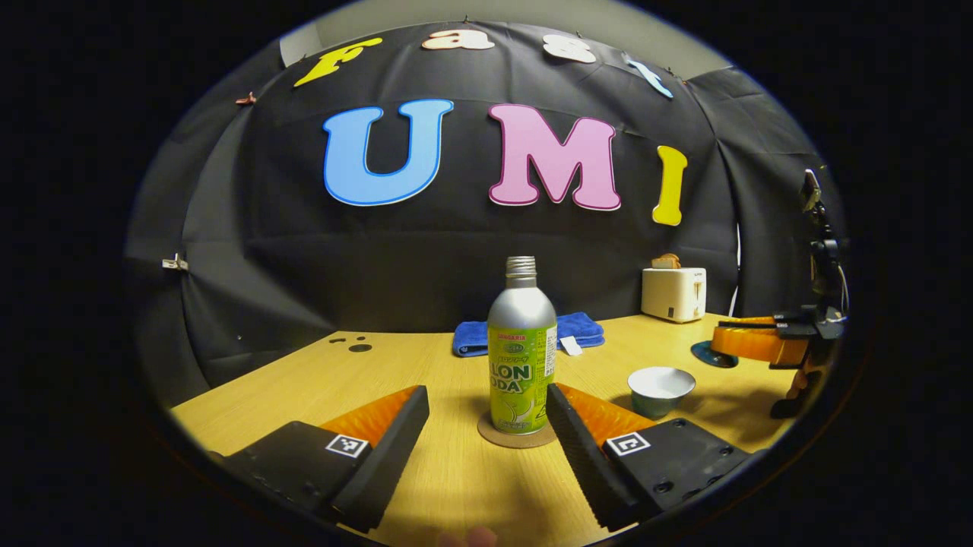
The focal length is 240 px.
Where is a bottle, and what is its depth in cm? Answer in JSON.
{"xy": [521, 320], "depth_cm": 18.3}
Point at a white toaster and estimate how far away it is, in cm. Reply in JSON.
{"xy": [673, 286], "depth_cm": 51.1}
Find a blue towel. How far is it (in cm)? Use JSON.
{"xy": [575, 325], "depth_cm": 51.4}
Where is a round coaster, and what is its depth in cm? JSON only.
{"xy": [515, 441], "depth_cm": 17.9}
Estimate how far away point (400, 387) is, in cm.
29.2
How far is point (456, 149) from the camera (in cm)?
44.6
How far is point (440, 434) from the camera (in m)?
0.196
